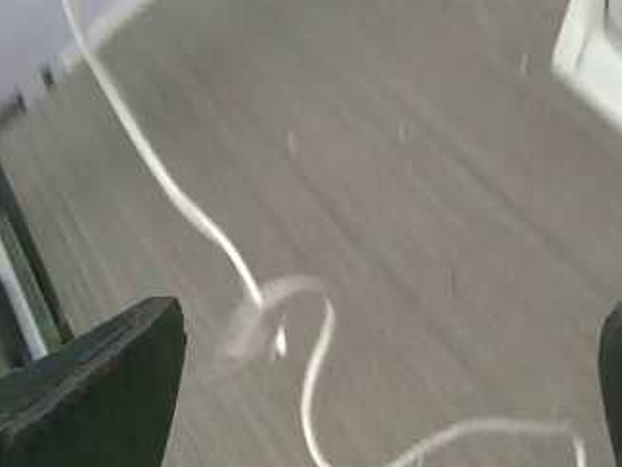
Can you see whether the spot at column 332, row 364 or the spot at column 303, row 146 is farther from the camera?
[a] the spot at column 303, row 146 [b] the spot at column 332, row 364
Answer:
[a] the spot at column 303, row 146
Straight-line distance, the spot at column 203, row 247 to the spot at column 134, row 157?
[a] 3.2 centimeters [b] 10.4 centimeters [c] 5.8 centimeters [d] 18.8 centimeters
Answer:
[b] 10.4 centimeters
Distance, the spot at column 621, row 272 to the spot at column 138, row 182?
[a] 30.7 centimeters [b] 43.9 centimeters
Answer:
[a] 30.7 centimeters
What's the camera depth reading for the spot at column 203, row 247?
[a] 32.8 centimeters [b] 47.6 centimeters
Answer:
[b] 47.6 centimeters
